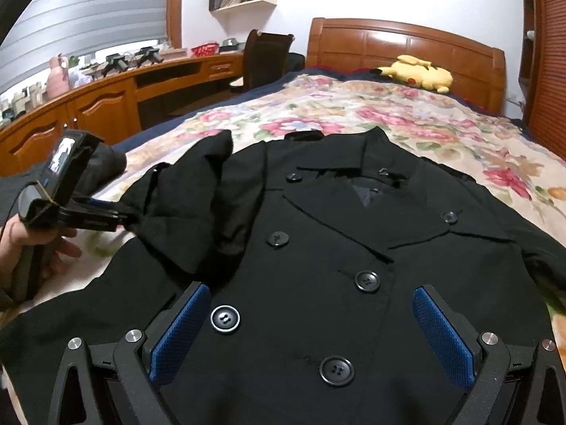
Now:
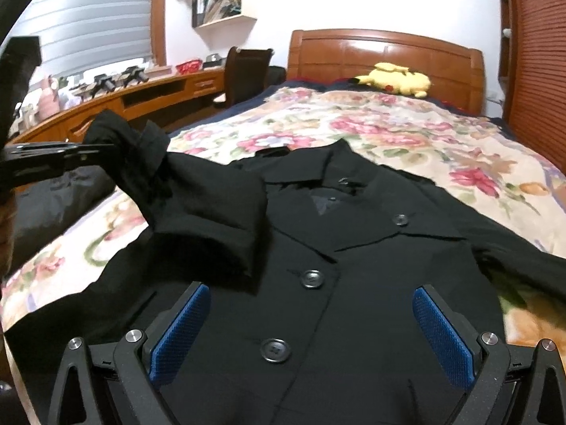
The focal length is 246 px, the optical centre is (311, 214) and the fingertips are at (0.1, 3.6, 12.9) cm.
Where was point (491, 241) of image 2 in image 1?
[537, 245]
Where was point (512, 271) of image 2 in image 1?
[558, 278]
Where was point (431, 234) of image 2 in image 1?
[481, 234]
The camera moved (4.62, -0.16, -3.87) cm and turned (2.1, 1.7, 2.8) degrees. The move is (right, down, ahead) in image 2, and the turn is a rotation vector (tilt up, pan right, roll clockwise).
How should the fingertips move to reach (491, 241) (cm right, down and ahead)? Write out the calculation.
Match in image 1: (537, 245)
Lens distortion: too large to triangulate
Depth: about 24.6 cm
Right of the camera: about 22.6 cm
Down from the camera: about 3.4 cm
Offset = (right, down, depth) - fingertips = (22.6, 3.4, 24.6) - (0.1, 3.6, 12.9) = (22.5, -0.2, 11.7) cm
Is that point where the fingertips would close? no
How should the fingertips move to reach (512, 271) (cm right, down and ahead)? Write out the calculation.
Match in image 1: (558, 278)
Lens distortion: too large to triangulate
Depth: about 20.1 cm
Right of the camera: about 22.7 cm
Down from the camera: about 6.5 cm
Offset = (right, down, depth) - fingertips = (22.7, 6.5, 20.1) - (0.1, 3.6, 12.9) = (22.6, 2.9, 7.2) cm
Is that point where the fingertips would close? no
